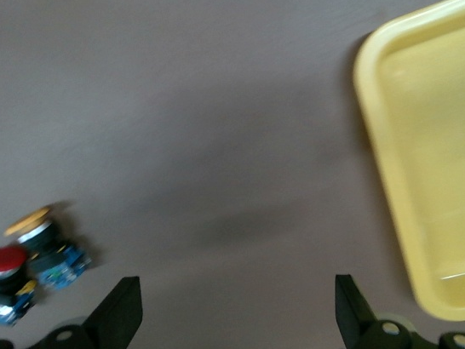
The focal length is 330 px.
<question>can u tell if the yellow tray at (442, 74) is left or right of gripper</question>
<answer>right</answer>
<question>wrist cam: the yellow tray above or below the jaws' center line, how far
Measure in inches. Positive means down.</question>
<answer>-4.6</answer>
<question>L/R offset to the red-capped black button from the tips, in inches? Count right as positive.</question>
<answer>-9.6</answer>
